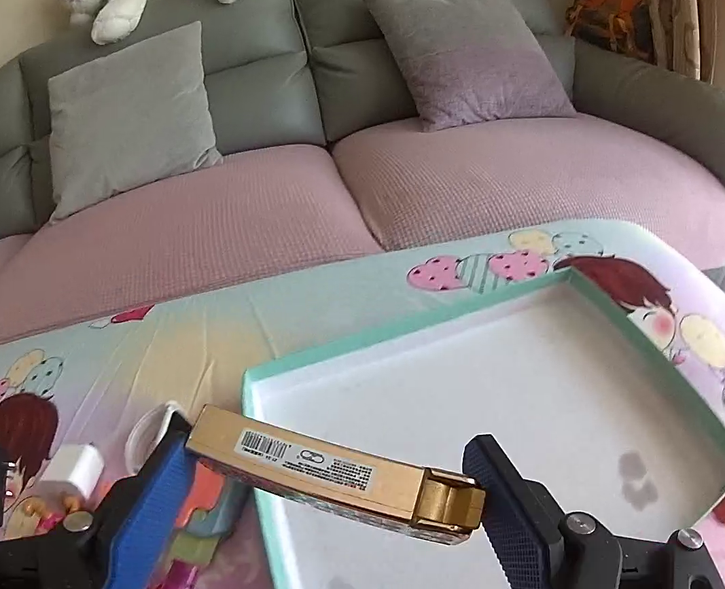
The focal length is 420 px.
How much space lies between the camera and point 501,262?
16.24 inches

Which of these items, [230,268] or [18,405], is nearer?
[18,405]

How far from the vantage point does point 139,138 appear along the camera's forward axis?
2.408 feet

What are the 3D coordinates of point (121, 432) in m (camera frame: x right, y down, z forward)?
(-0.196, 0.111, 0.288)

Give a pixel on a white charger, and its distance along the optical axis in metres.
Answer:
[76, 467], 0.232 metres

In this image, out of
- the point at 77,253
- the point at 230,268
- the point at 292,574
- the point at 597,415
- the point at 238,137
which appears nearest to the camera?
the point at 292,574

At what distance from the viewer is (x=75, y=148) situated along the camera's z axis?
704 millimetres

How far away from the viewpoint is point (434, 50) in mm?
790

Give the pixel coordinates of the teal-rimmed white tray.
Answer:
(493, 428)

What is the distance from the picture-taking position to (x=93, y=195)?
0.725 metres

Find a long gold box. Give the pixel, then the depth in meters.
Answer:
[337,472], 0.098 meters

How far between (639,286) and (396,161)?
1.511 feet

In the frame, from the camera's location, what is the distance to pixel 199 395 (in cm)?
31.5

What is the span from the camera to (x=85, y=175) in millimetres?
712

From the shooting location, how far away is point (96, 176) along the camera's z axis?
0.718 meters

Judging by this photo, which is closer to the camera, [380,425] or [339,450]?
[339,450]

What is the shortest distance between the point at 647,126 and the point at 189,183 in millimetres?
1031

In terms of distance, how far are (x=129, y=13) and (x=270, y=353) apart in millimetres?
968

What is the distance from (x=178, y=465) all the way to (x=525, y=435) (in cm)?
23.0

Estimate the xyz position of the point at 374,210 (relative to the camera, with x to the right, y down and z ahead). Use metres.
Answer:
(0.018, -0.126, 0.617)
